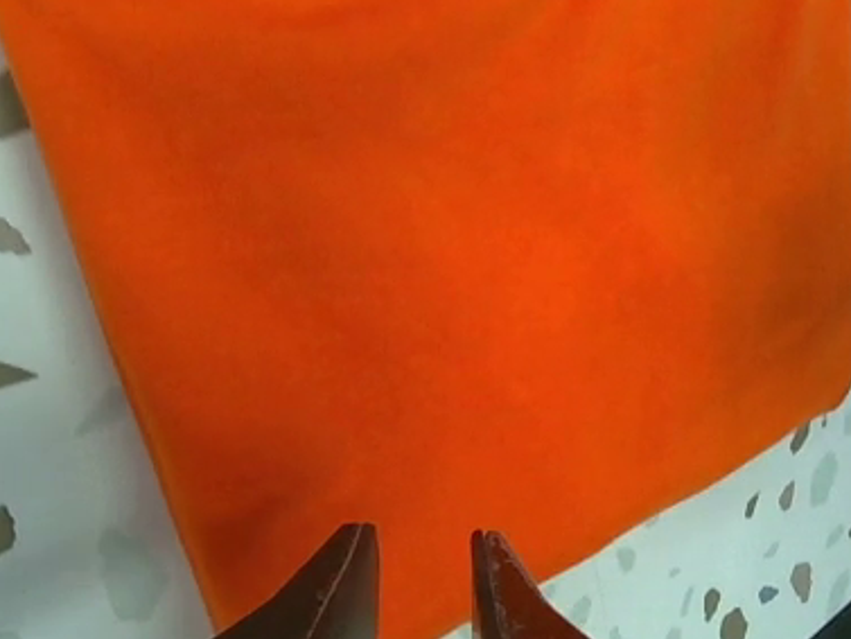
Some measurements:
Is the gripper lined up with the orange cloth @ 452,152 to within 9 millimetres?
No.
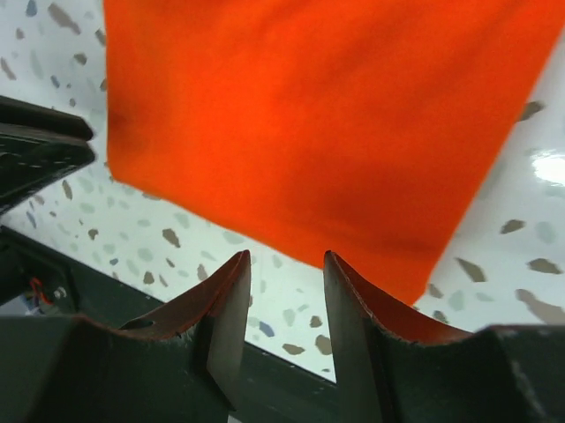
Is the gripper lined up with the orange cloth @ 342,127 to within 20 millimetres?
No.
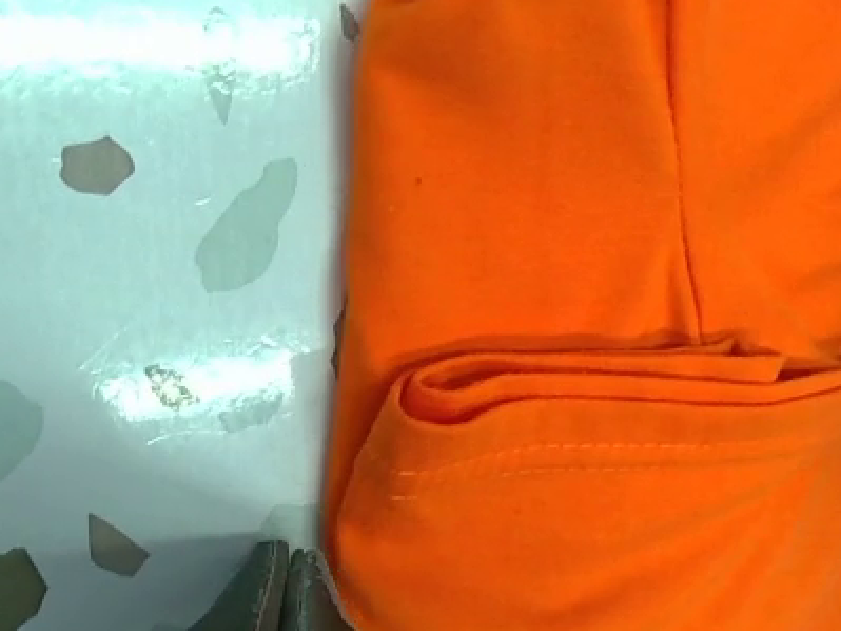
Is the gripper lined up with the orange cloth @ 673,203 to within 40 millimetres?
No.
